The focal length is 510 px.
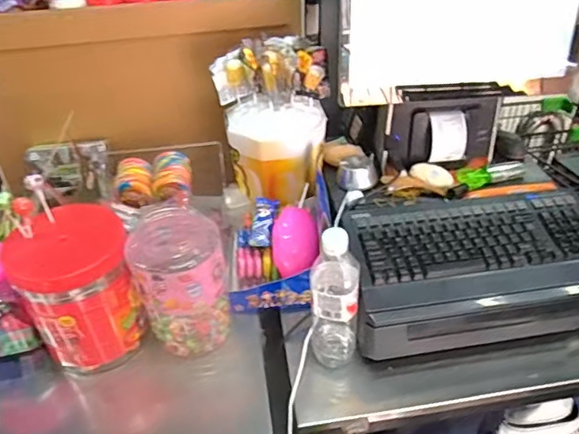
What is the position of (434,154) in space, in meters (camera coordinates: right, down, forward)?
(0.246, -0.107, 0.849)

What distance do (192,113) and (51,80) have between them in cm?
23.6

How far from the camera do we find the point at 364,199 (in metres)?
0.83

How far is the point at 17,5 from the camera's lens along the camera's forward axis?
82.6cm

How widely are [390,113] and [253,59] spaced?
239 mm

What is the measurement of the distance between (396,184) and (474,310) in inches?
9.54

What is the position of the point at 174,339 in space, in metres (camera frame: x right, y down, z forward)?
(-0.170, 0.182, 0.770)

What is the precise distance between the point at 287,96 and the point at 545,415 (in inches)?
26.65

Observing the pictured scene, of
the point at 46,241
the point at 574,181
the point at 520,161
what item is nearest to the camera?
the point at 46,241

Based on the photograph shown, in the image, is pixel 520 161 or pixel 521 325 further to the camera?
pixel 520 161

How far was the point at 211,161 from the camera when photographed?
1048mm

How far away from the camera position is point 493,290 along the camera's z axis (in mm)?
731

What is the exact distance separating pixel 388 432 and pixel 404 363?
0.344 ft

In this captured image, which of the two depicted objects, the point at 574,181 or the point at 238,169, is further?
the point at 574,181

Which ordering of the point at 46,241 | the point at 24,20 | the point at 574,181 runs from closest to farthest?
the point at 46,241
the point at 24,20
the point at 574,181

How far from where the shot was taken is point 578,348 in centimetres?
79.7

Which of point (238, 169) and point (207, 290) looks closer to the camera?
point (207, 290)

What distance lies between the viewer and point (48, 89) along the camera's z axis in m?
0.89

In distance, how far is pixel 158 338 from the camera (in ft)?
2.59

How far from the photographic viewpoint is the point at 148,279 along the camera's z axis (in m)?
0.68

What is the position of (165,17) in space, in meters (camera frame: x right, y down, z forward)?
(-0.206, -0.332, 0.864)

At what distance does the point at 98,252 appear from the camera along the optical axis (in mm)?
720

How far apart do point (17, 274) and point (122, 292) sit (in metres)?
0.13
